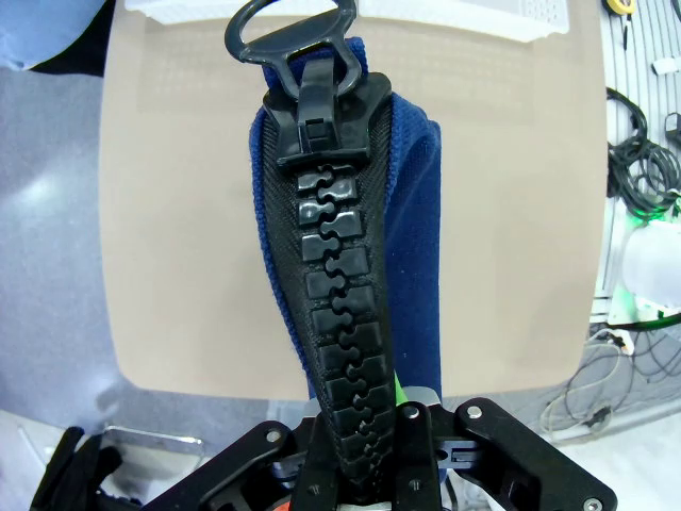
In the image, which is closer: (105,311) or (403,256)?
(403,256)

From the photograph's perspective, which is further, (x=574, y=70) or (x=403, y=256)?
(x=574, y=70)

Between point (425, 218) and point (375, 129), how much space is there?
0.05 meters

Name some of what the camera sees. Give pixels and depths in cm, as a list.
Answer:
- table (182, 213): 37.6 cm
- navy-blue pouch (410, 213): 12.6 cm

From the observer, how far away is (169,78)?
0.34 metres

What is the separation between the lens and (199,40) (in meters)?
0.34

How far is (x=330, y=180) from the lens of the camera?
0.08 m

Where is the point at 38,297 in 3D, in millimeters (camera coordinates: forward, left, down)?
(1300, 1321, 154)

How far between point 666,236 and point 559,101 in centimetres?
33.3

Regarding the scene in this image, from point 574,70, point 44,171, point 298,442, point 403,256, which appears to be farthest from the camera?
point 44,171

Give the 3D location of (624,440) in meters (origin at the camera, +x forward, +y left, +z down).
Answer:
(1.415, -1.400, 0.889)

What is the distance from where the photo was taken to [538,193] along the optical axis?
1.291 ft

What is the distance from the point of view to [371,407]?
8.2 centimetres

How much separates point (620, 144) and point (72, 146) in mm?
1669

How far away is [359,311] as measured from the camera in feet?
0.26

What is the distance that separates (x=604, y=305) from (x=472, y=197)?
15.99 inches

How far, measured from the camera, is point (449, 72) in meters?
0.36

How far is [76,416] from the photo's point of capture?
1.43m
